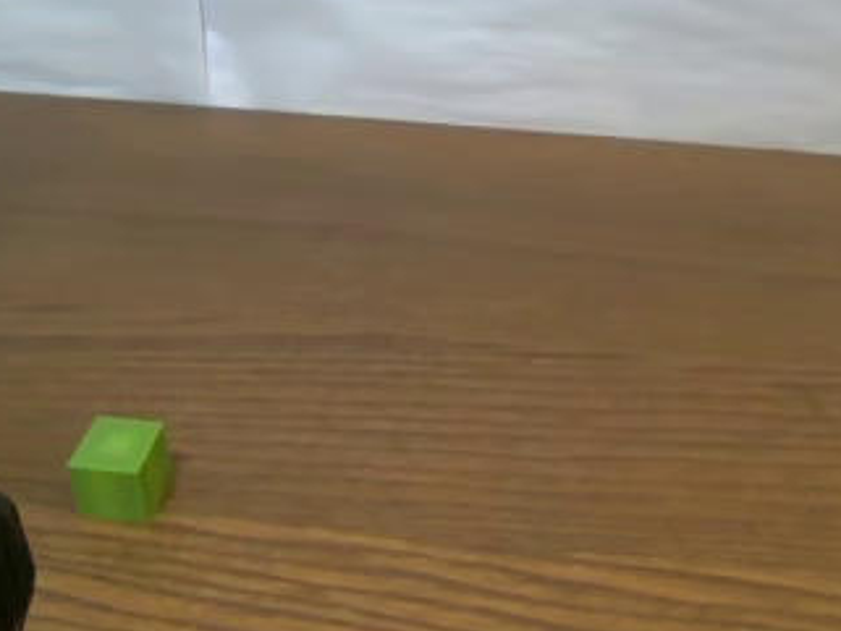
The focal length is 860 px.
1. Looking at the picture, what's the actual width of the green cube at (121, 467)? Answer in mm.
35
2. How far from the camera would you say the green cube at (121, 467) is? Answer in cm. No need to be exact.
30
